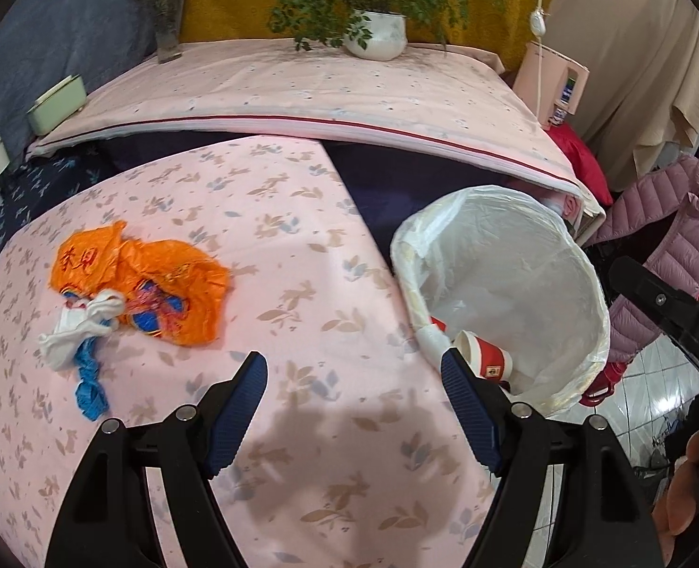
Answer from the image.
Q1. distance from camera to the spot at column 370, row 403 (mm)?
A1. around 192mm

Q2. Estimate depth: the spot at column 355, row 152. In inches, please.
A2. around 20.7in

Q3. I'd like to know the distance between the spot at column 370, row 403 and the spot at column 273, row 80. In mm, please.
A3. around 549mm

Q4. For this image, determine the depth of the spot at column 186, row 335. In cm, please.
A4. around 19.6cm

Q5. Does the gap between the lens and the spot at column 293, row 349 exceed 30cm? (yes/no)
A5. no

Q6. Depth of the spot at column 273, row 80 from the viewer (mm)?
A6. around 437mm

